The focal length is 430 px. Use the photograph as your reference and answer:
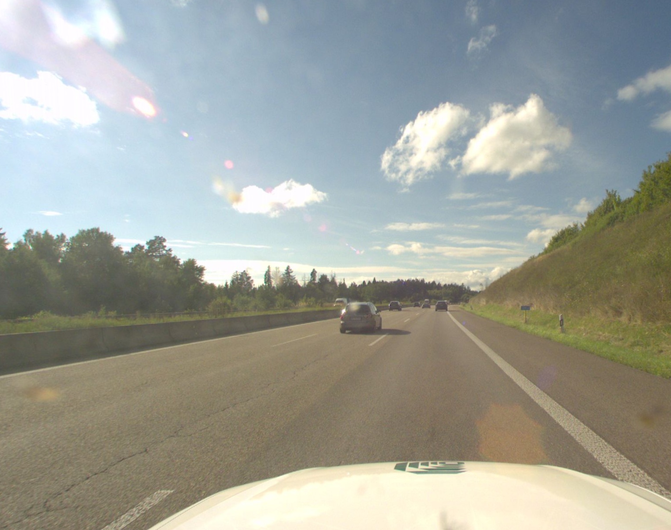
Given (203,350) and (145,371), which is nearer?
(145,371)

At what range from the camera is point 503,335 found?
17.3m

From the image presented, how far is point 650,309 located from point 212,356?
1564 centimetres

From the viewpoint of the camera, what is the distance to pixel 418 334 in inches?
757

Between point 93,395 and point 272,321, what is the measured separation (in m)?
21.5

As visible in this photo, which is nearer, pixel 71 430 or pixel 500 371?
pixel 71 430

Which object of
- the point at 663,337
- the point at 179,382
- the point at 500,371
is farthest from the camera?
the point at 663,337

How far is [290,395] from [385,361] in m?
4.08

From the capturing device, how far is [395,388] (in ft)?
24.3

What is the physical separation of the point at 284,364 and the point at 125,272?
81207 millimetres

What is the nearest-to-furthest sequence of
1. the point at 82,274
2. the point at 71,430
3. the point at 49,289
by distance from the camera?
the point at 71,430, the point at 49,289, the point at 82,274

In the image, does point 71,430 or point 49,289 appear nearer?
point 71,430

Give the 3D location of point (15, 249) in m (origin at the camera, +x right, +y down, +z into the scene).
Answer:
(-42.38, -1.61, 69.69)

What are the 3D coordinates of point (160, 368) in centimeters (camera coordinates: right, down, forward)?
(-404, 250, 1125)

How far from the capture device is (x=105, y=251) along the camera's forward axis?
87829 mm

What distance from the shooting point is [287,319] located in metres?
32.5

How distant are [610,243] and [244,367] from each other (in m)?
36.7

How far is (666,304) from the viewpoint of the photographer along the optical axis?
1369 centimetres

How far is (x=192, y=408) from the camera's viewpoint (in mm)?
6668

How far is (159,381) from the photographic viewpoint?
9.38 metres

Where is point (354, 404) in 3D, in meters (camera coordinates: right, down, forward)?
(0.31, 2.04, 6.26)

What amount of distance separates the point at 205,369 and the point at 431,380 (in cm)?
562

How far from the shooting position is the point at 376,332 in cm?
2148
